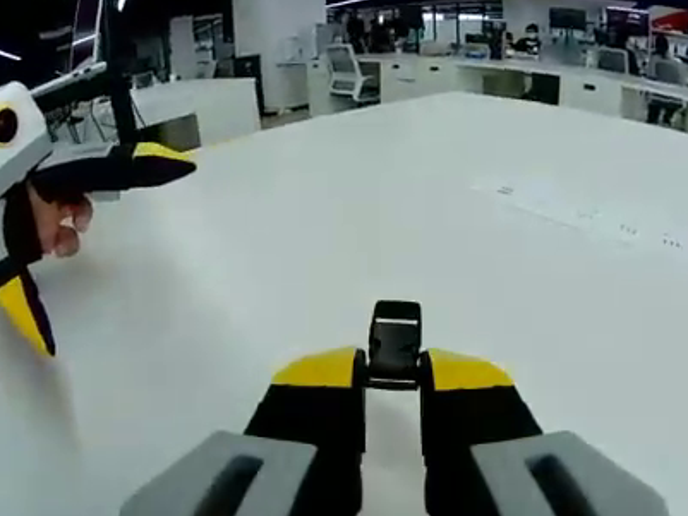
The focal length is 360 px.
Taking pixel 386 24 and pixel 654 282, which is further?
pixel 386 24

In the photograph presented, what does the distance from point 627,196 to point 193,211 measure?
446 millimetres

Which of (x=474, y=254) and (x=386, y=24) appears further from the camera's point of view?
(x=386, y=24)

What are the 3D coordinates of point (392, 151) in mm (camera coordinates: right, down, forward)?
(62, -139, 455)

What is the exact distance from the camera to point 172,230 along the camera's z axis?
0.319 m

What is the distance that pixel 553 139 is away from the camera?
450 mm

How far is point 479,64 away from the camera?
6.948ft

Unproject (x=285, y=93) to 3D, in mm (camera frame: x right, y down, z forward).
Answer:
(-791, -2054, 4229)

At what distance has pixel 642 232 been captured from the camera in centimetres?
22.4

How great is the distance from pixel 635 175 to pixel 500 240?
0.804 feet

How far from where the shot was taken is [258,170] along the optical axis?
438mm

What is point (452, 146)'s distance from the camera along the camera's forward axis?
0.451 metres

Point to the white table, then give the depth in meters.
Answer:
[565, 300], 0.185 meters

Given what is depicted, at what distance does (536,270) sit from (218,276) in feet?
0.715

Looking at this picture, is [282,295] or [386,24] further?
[386,24]

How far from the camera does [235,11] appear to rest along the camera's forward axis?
4085 mm

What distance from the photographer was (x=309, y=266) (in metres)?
0.251

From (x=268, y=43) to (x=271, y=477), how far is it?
4.750 m
